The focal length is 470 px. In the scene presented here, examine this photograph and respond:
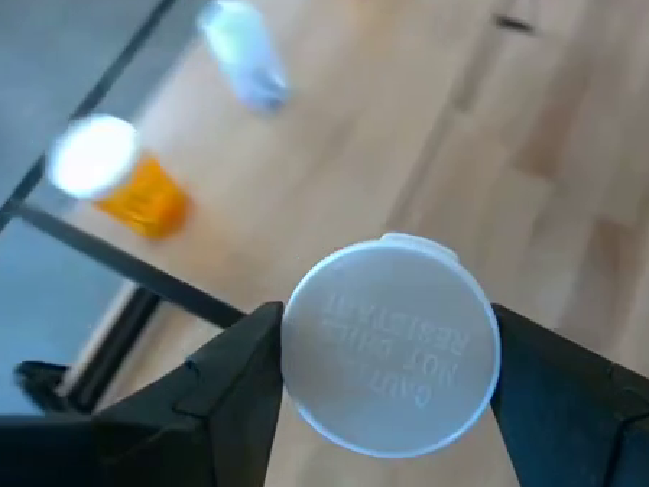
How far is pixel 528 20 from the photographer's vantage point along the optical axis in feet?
1.57

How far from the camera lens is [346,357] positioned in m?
0.09

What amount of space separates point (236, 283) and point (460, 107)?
1.004ft

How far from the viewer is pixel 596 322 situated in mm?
355

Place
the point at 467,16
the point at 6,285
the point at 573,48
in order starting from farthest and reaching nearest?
the point at 6,285 → the point at 573,48 → the point at 467,16

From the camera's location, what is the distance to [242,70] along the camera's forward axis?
0.928 ft

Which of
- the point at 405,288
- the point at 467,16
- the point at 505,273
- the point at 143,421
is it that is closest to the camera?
the point at 143,421

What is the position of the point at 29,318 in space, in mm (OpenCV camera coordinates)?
(-927, 237, 1514)

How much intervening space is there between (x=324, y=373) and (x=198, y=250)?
20.9 centimetres

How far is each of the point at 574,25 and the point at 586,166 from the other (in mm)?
169

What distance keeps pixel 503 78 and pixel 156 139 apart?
0.34 meters

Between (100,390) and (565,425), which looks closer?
(565,425)

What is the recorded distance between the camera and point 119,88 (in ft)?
5.91

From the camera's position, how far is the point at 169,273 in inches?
11.14

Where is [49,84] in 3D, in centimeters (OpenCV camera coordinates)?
(-108.6, -63.1, 190.3)

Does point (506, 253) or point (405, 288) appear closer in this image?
point (405, 288)

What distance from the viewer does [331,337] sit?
9.2 centimetres

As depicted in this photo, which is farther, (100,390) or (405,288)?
(100,390)

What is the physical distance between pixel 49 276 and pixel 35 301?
0.285ft

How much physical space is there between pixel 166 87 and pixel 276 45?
0.280 feet

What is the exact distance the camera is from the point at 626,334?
0.35 metres

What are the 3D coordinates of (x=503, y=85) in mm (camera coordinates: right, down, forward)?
(179, -157, 456)

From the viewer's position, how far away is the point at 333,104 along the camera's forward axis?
307 millimetres
